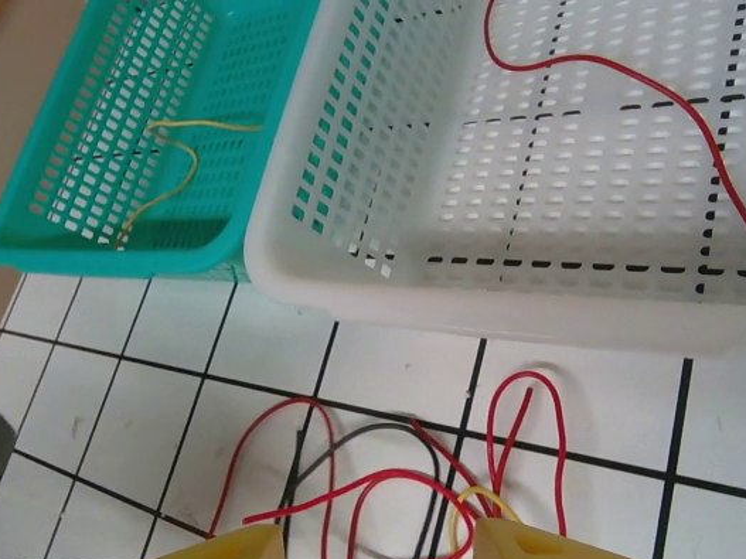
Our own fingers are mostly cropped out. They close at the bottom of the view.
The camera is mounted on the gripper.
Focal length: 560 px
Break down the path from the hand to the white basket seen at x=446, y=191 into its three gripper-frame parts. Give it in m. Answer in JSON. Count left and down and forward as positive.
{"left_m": -0.049, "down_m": -0.003, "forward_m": 0.287}
